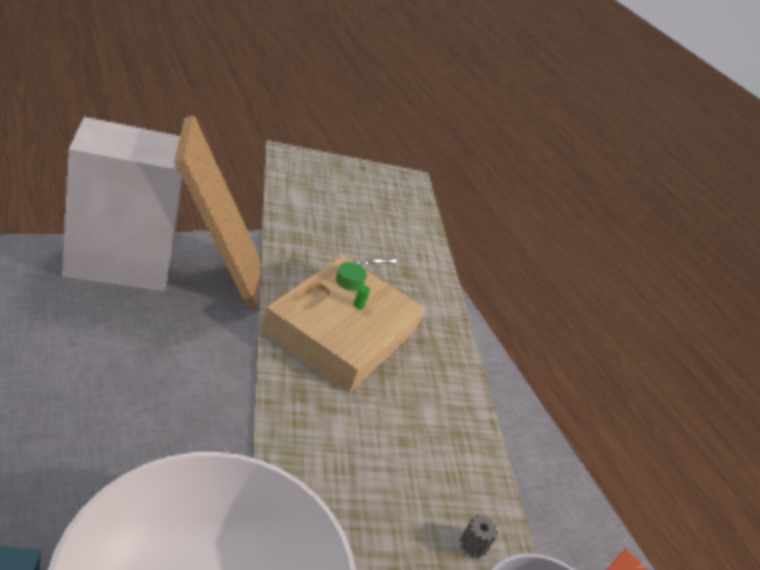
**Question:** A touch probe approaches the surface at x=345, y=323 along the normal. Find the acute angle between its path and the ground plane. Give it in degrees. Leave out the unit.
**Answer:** 90

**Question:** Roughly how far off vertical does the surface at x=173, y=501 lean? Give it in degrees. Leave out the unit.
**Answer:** 43

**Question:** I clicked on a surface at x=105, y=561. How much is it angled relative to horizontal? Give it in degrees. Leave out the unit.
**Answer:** 41

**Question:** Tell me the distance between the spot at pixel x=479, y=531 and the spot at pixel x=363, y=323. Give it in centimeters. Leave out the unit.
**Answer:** 20.4

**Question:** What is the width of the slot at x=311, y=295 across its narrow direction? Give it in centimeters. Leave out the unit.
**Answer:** 2.2

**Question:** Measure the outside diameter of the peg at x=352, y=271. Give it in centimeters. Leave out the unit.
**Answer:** 2.7

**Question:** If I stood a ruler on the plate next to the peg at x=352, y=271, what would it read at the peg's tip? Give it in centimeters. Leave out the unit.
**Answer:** 1.2

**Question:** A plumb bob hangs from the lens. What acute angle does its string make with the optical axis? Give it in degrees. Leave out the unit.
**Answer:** 53

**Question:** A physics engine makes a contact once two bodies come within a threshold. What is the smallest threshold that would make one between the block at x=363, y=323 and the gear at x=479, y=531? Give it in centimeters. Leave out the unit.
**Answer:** 14.5

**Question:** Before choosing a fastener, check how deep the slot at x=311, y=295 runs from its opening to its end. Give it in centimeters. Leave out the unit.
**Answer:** 0.6

